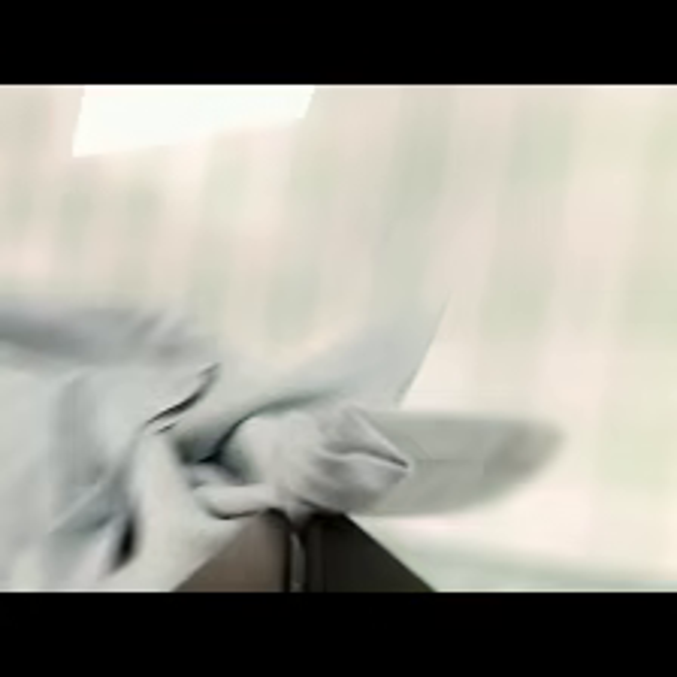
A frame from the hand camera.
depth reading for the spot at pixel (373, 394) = 463 mm.
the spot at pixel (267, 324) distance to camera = 509 mm.
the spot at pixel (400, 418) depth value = 451 mm.
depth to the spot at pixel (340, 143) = 495 mm.
